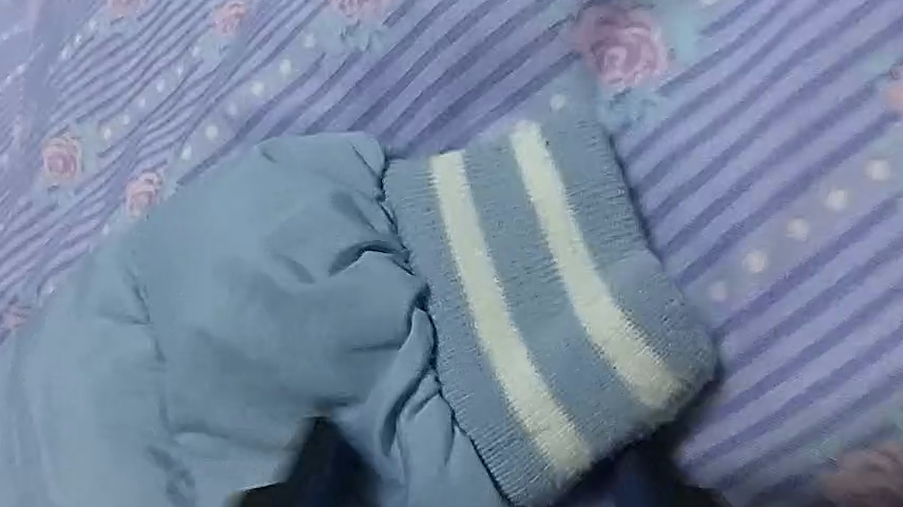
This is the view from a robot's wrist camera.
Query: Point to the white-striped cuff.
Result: (x=539, y=290)
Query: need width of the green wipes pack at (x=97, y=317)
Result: Not in this picture
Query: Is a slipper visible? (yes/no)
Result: No
